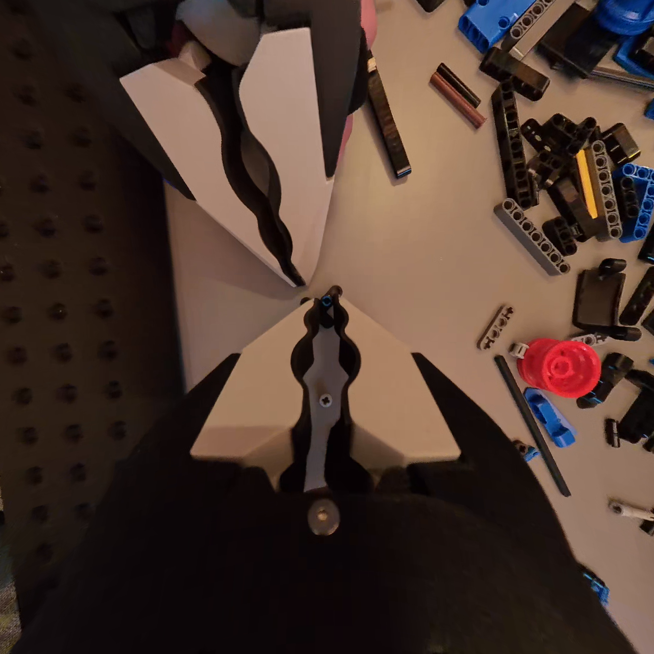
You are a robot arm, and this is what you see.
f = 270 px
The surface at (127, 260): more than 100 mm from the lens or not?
Yep
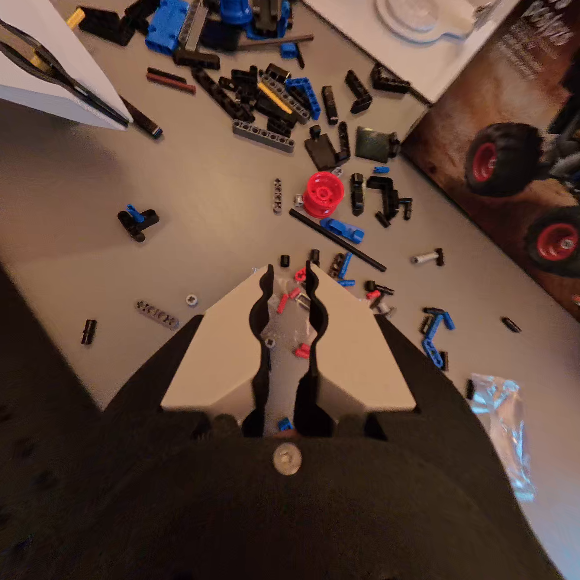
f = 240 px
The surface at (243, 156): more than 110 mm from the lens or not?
Yep
